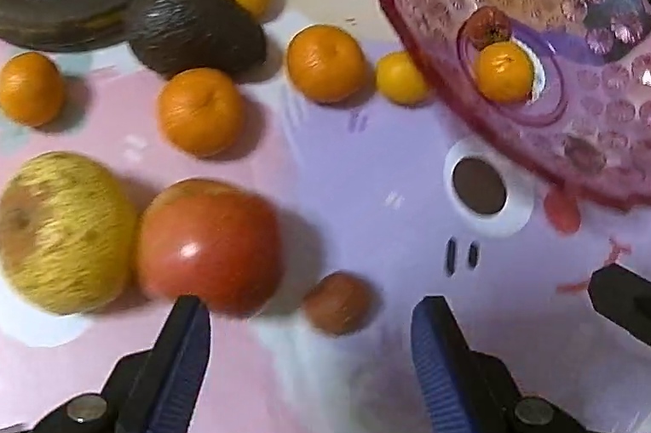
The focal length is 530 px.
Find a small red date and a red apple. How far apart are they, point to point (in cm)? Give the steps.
Small red date: pixel (337, 302), depth ≈ 24.1 cm
Red apple: pixel (210, 255), depth ≈ 20.0 cm
Difference in the image plane ≈ 5.9 cm
Depth difference = 24.1 - 20.0 = 4.1 cm
Straight-line distance = sqrt(difference in the image plane^2 + depth difference^2) = sqrt(5.9^2 + 4.1^2) = 7.2 cm
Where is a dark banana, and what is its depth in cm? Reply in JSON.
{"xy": [60, 15], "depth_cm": 26.9}
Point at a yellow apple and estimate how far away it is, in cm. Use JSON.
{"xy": [62, 232], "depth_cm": 19.4}
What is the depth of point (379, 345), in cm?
26.3
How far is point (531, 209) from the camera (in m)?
0.32
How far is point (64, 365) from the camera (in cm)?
22.3
